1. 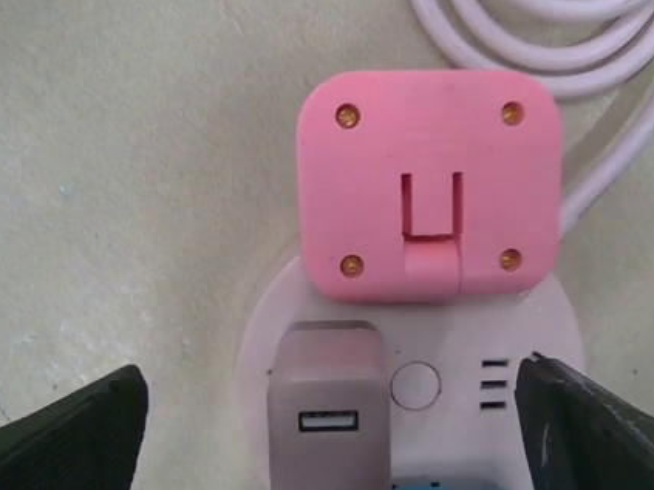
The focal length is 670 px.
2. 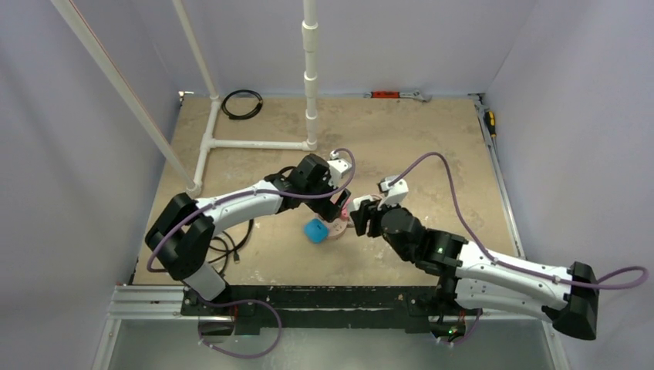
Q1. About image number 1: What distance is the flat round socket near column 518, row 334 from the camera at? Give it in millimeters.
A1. 187 millimeters.

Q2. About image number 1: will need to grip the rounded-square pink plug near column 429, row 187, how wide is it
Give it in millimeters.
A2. Close to 64 millimeters.

